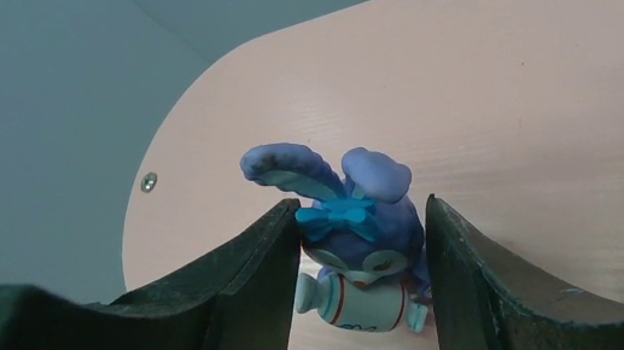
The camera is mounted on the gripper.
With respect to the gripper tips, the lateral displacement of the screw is one hundred twenty-eight millimetres to the left.
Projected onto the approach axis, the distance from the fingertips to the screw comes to eighty-seven millimetres.
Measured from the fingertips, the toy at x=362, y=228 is twenty-five millimetres away.
